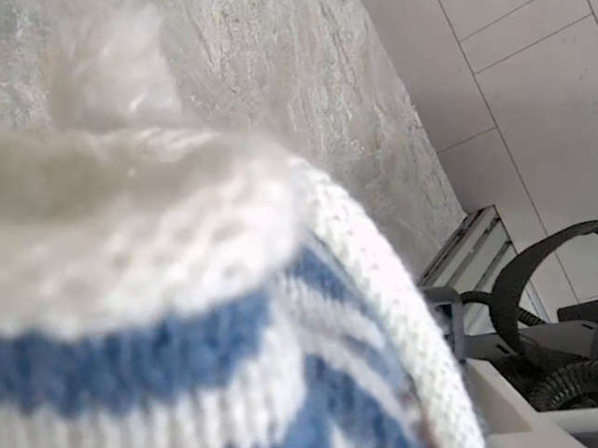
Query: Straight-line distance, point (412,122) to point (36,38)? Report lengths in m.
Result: 0.432 m
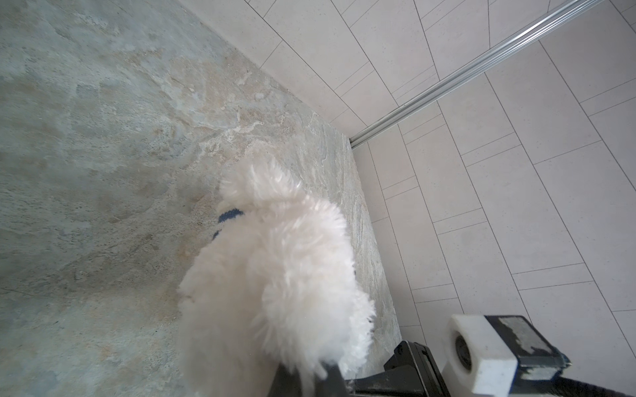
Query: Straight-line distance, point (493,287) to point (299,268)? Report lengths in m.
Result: 0.744 m
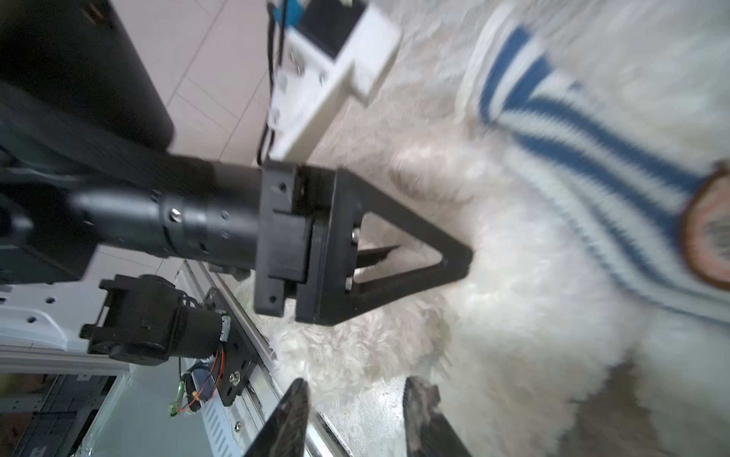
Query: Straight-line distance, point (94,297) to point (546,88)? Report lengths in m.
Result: 0.403 m
